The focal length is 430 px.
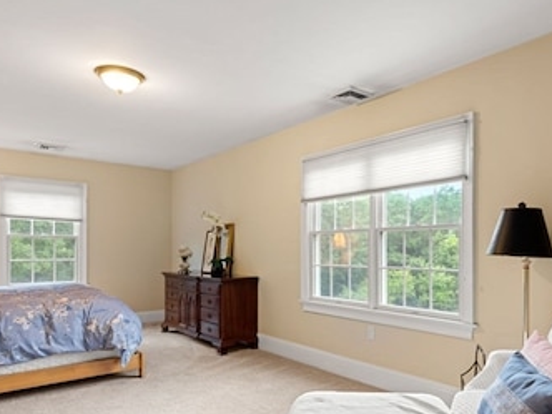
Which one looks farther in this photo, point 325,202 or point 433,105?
point 325,202

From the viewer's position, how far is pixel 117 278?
6.59 meters

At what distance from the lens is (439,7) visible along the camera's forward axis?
2.30m

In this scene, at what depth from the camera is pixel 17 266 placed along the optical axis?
19.6ft

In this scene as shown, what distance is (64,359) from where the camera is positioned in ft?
12.0

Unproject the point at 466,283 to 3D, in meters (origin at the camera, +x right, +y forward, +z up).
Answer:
(1.34, 2.79, -0.54)

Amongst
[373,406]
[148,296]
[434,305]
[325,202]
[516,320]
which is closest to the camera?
[373,406]

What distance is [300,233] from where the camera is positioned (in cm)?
441

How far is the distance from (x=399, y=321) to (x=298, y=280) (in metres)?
1.38

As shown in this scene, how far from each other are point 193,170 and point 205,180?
1.42ft

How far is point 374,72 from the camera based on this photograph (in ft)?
10.4

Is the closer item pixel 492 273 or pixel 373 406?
pixel 373 406

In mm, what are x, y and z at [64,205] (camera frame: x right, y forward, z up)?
(-2852, 6290, -24)

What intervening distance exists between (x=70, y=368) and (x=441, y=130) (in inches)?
140

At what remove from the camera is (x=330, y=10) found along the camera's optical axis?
240 cm

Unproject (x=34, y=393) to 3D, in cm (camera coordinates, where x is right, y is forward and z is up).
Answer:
(-194, 359, -154)

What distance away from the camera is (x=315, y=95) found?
368cm

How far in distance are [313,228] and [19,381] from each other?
2.79 m

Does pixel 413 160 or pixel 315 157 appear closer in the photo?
pixel 413 160

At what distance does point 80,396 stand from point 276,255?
225 cm

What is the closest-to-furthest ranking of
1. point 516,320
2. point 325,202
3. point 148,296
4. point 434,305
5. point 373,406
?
point 373,406, point 516,320, point 434,305, point 325,202, point 148,296

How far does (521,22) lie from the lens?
93.8 inches

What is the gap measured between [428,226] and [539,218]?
1.05 meters
